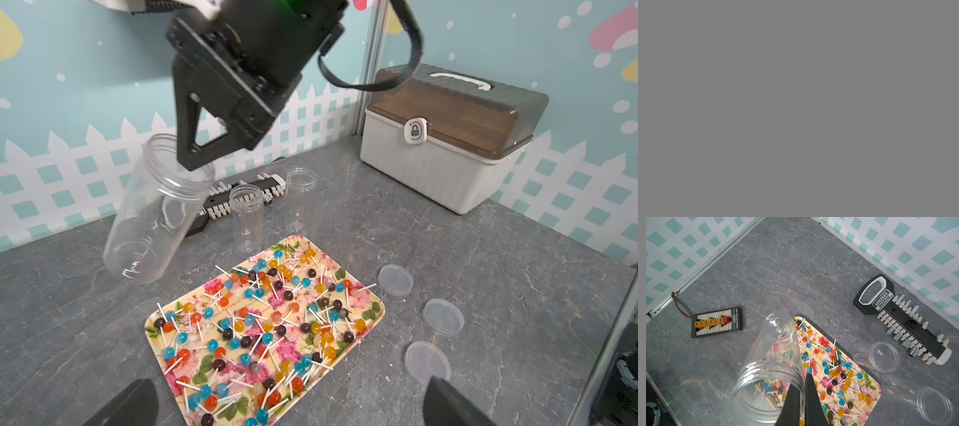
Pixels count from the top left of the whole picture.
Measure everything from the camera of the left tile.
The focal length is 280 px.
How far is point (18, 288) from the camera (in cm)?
43.6
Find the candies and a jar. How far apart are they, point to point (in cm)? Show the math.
Candies: at (259, 337), depth ≈ 38.2 cm
Jar: at (143, 220), depth ≈ 21.1 cm
Gap in the image plane ≈ 15.6 cm
Depth gap = 38.2 − 21.1 = 17.1 cm
Total distance = √(gap in the image plane² + depth gap²) = √(15.6² + 17.1²) = 23.1 cm
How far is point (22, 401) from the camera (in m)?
0.322
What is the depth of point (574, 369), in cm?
36.9
